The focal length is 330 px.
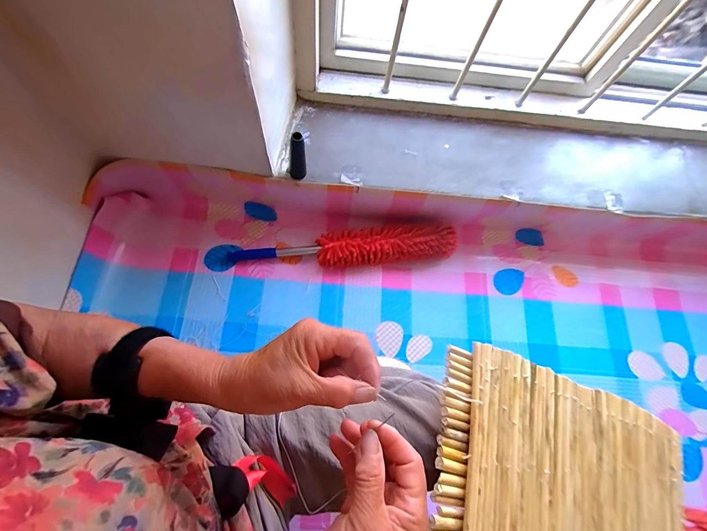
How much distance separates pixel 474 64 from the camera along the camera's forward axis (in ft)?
2.387

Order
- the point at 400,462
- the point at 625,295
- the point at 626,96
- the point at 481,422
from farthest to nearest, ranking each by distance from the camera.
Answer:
the point at 625,295
the point at 626,96
the point at 481,422
the point at 400,462

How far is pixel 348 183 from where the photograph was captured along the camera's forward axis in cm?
74.3

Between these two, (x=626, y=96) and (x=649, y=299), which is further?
(x=649, y=299)

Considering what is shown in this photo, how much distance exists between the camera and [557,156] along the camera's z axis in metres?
0.812

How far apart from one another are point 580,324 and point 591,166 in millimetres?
386

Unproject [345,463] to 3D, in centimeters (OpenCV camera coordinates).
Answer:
(-0.6, 15.3, 25.9)

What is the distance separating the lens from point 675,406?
76.9 centimetres

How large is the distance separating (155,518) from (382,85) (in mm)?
843

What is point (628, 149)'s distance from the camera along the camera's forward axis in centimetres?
84.2

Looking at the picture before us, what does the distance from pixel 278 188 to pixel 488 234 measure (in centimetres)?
55.4

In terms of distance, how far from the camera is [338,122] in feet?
2.652

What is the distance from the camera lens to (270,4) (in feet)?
1.910

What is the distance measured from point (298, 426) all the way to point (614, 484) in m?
0.405

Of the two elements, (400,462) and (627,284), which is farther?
(627,284)

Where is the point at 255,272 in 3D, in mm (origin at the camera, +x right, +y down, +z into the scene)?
(-243, 17, 823)

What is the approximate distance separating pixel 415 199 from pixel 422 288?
0.222 meters

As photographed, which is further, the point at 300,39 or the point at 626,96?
the point at 626,96

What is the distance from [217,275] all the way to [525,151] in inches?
31.73

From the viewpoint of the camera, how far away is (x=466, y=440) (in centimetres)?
34.1

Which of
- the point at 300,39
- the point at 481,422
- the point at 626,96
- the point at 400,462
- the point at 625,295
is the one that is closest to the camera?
the point at 400,462

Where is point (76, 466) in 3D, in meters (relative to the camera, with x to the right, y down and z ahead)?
(-0.174, 0.126, 0.210)

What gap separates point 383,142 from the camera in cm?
77.9
